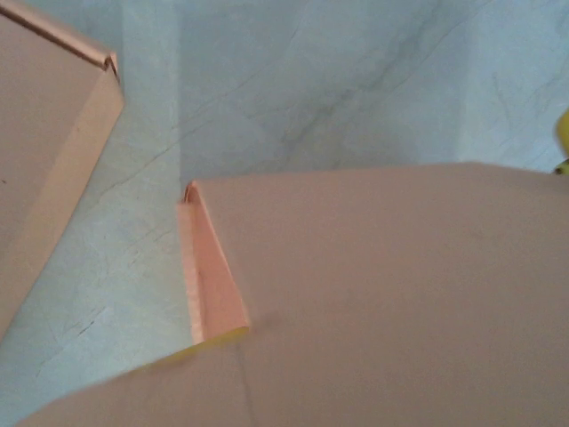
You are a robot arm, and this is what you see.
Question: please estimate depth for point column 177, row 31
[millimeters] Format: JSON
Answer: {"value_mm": 171}

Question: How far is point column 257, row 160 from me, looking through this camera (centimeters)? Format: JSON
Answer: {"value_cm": 18.7}

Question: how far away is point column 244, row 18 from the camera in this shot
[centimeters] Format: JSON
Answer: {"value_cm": 18.3}

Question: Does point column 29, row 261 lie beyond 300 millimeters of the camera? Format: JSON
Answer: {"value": false}

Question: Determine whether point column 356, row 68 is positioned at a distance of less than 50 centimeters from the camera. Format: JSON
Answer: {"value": true}

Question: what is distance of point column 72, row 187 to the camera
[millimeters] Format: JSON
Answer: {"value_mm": 143}

